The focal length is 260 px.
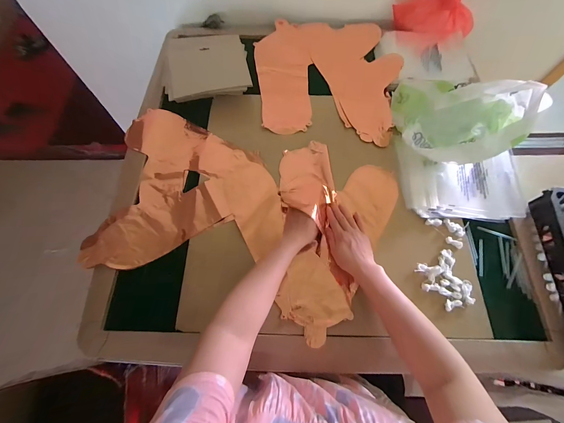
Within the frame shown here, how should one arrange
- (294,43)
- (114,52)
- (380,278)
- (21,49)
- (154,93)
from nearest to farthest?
(380,278) < (154,93) < (294,43) < (114,52) < (21,49)

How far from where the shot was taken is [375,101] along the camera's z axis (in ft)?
2.27

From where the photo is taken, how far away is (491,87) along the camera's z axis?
505 mm

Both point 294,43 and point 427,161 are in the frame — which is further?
point 294,43

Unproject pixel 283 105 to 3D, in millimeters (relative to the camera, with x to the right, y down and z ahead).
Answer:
(5, -282, 689)

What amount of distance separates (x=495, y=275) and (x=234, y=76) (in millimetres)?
760

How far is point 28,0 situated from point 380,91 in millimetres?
1054

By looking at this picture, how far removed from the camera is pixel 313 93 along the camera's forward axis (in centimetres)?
71.2

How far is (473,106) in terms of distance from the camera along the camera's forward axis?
0.65 metres

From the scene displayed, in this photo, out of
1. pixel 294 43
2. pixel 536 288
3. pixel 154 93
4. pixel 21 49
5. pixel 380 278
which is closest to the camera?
pixel 380 278

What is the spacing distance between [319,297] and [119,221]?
45.5 cm

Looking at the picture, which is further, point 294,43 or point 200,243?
point 294,43

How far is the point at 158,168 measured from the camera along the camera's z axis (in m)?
0.62

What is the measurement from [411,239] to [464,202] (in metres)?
0.15

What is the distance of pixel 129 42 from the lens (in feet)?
3.54

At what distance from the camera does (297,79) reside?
2.395 feet

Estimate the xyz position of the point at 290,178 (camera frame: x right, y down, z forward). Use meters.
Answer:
(0.019, -0.076, 0.607)

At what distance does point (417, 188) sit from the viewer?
589 mm

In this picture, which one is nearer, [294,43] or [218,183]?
[218,183]

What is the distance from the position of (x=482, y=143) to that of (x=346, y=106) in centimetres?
32.1

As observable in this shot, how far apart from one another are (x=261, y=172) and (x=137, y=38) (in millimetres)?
971

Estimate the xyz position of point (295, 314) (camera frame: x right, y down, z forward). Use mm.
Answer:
(26, 199, 504)

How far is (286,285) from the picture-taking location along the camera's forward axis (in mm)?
527
